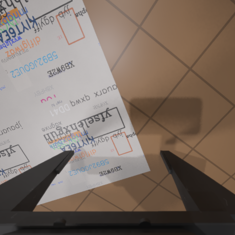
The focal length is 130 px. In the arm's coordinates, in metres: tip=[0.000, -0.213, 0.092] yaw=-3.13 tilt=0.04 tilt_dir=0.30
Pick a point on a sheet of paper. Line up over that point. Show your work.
Sheet of paper: at (45, 98)
Going straight down, the gripper lands at: (118, 146)
Offset right in the image ~ -0.070 m
Offset up in the image ~ 0.050 m
Image right, in the arm's axes = (cos(yaw), sin(yaw)) = (cos(-3.13), sin(-3.13)) = (-1.000, -0.012)
Image up, in the arm's axes = (-sin(yaw), cos(yaw)) = (0.012, -1.000)
Move = offset right * image right + offset up * image up = -0.070 * (-1.000, -0.012) + 0.050 * (0.012, -1.000) = (0.071, -0.049) m
Target = tip + move = (0.000, -0.213) + (0.071, -0.049) = (0.071, -0.262) m
Length of the move = sqrt(0.071**2 + (-0.049)**2) = 0.086 m
Lined up before the move (within 0.02 m)? 0.086 >= 0.02, so no
